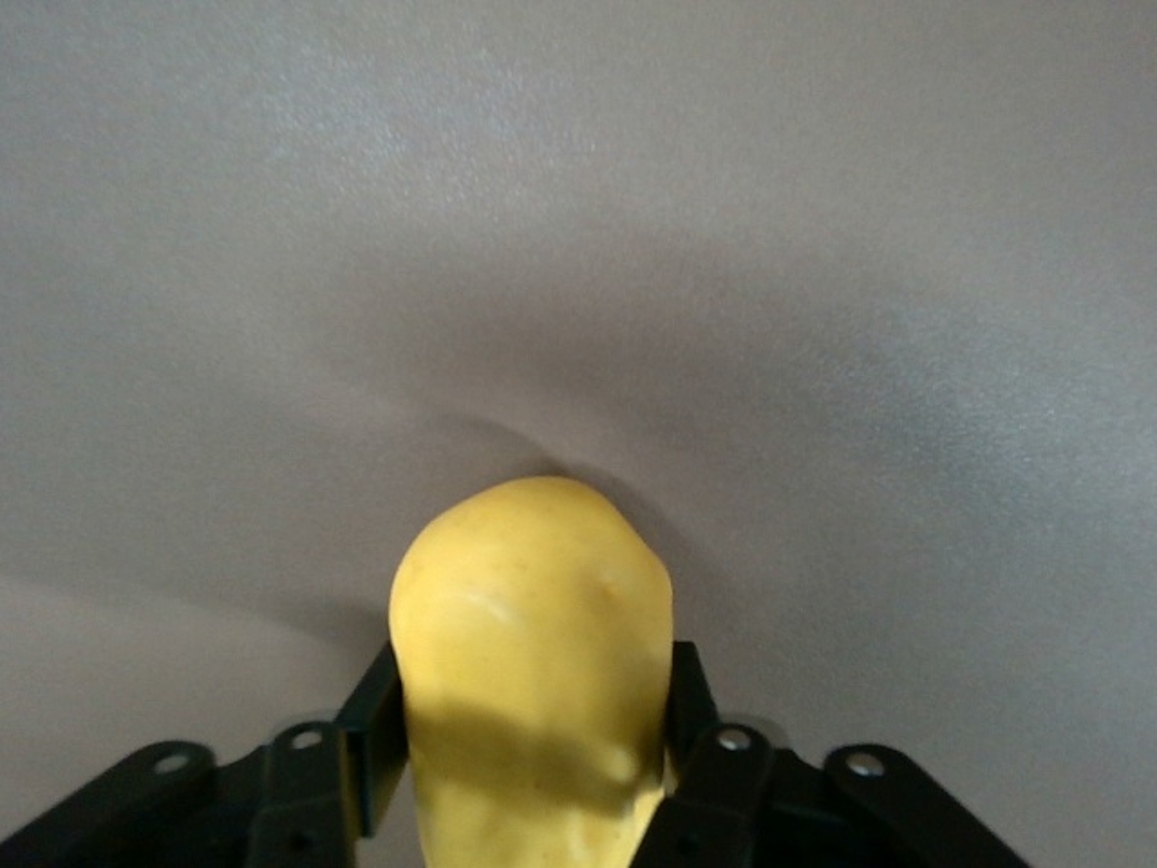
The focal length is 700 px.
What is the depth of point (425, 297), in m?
0.138
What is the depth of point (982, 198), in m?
0.131
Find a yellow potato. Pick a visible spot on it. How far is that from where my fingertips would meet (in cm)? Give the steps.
Where the fingertips would meet: at (540, 706), depth ≈ 16.4 cm
Yellow potato: at (532, 597), depth ≈ 12.4 cm
Forward = object depth − fingertip depth = 12.4 − 16.4 = -4.0 cm
Right of the fingertips ≈ 0.1 cm
Down from the fingertips ≈ -3.5 cm
Straight-line distance = √(forward² + right² + down²) = √((-4.0)² + 0.1² + (-3.5)²) = 5.3 cm
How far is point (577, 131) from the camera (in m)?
0.129
